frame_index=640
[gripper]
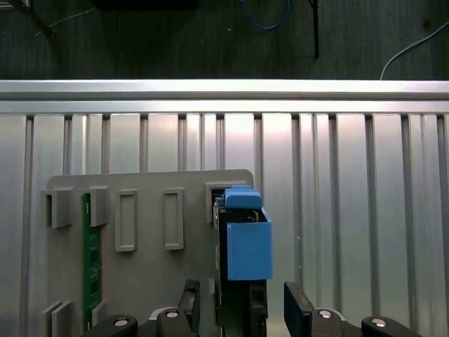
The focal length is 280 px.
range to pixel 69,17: 1130 mm.
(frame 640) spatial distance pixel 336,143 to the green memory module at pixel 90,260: 267 mm.
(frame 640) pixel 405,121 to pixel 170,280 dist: 295 mm.
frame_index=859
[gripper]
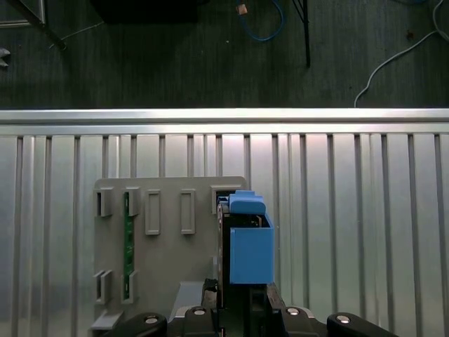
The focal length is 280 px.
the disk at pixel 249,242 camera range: 118 mm.
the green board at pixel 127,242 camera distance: 352 mm.
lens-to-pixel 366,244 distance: 388 mm.
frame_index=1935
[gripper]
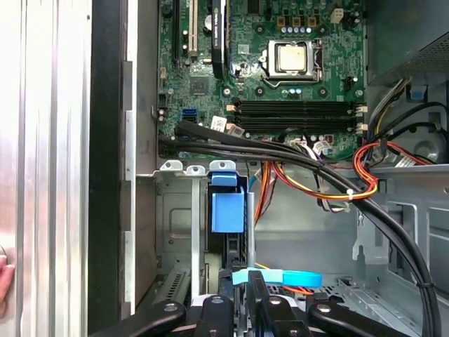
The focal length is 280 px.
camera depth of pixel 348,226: 342 mm.
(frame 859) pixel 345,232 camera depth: 388 mm.
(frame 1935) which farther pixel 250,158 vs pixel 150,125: Pixel 150,125.
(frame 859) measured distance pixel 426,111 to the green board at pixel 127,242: 455 mm.
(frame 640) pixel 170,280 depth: 268 mm.
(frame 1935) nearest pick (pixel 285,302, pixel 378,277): Pixel 285,302.
